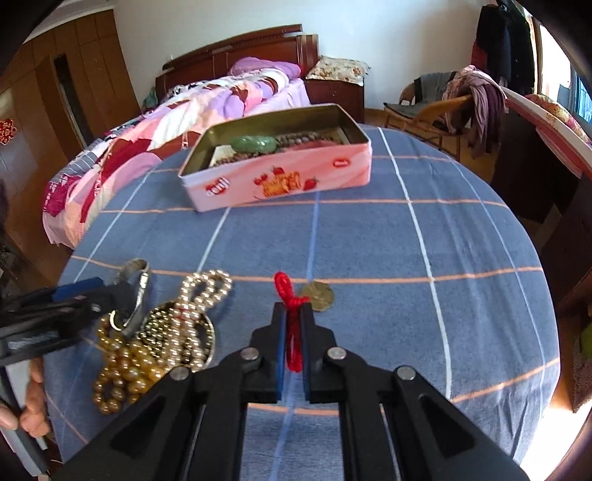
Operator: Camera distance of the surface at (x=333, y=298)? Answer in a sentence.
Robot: The surface at (x=333, y=298) sits about 148 mm away.
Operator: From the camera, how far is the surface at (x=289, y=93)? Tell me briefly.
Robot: Somewhere near 1382 mm.
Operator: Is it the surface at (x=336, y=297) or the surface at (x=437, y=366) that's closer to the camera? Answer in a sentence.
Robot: That would be the surface at (x=437, y=366).
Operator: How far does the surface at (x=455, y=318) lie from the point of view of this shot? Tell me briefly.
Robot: Looks like 117 mm.
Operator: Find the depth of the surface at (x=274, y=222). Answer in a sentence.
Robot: I'd estimate 205 mm.
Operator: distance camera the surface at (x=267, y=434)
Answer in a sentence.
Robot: The depth is 95 mm.
